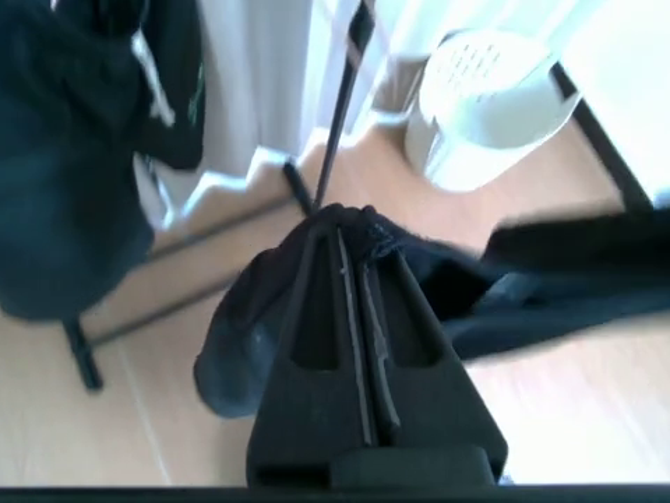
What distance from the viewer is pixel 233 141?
3.879 ft

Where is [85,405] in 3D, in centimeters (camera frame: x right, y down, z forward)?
(-67.8, 42.0, 120.4)

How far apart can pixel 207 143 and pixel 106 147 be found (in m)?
0.725

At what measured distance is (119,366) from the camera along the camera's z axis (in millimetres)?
1246

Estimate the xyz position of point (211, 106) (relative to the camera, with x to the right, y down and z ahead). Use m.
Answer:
(-0.280, -0.326, 1.019)

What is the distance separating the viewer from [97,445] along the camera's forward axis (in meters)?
1.179

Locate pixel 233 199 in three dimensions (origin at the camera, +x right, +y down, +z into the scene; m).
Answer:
(-0.322, -0.165, 1.434)

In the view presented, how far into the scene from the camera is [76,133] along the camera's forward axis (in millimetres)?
439

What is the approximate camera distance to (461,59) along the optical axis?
1402mm

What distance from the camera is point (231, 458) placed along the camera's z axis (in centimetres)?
121.5

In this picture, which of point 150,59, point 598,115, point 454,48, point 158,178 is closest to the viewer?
point 150,59

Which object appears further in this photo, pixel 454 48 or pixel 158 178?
pixel 454 48

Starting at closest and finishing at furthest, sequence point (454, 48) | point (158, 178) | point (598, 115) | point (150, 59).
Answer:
1. point (150, 59)
2. point (158, 178)
3. point (454, 48)
4. point (598, 115)

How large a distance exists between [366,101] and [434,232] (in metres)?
0.468

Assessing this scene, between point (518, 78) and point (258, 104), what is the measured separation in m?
0.805

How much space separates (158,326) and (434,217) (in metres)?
0.919

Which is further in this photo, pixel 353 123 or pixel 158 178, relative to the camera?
pixel 353 123

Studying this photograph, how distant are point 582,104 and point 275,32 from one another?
1207 mm

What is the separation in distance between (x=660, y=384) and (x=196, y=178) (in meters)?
1.548

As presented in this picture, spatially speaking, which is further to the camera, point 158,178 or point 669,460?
point 669,460

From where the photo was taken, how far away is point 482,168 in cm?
133.0

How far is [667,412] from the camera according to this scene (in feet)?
4.613

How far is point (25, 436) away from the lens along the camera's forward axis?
1.161 meters
